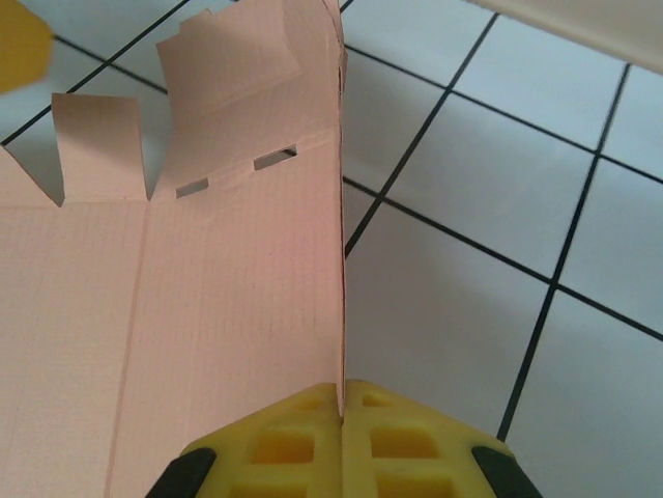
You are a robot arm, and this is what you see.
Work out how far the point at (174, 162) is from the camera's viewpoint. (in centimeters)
about 18.6 cm
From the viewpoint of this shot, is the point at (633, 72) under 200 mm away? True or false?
false
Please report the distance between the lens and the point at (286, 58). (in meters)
about 0.170 m
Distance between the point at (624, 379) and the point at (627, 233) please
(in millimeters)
about 83 mm
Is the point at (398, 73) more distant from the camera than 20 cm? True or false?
true
